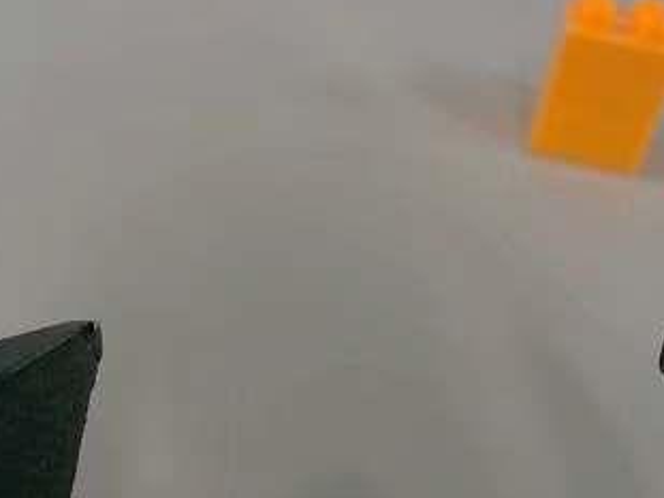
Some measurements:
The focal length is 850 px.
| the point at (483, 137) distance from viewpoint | 279 mm |
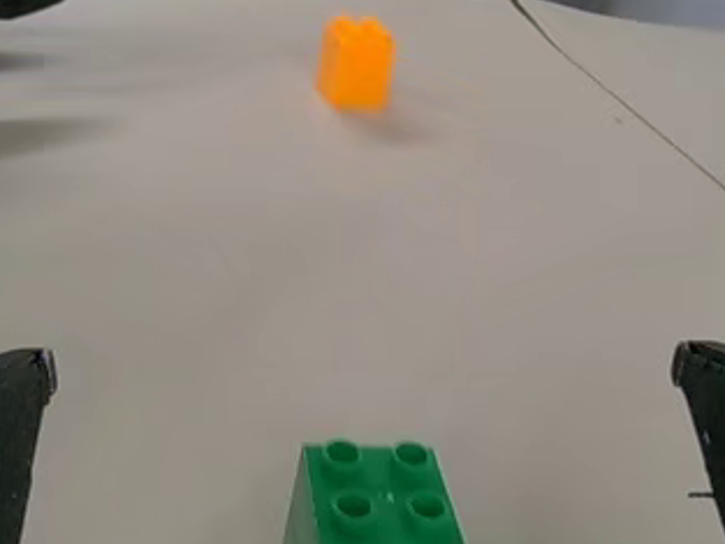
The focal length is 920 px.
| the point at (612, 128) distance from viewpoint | 549 mm |
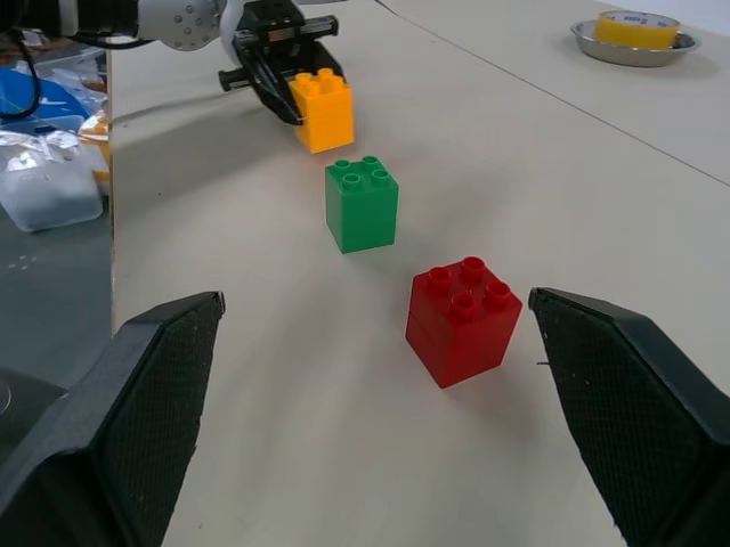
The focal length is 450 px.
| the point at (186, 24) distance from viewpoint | 345 mm |
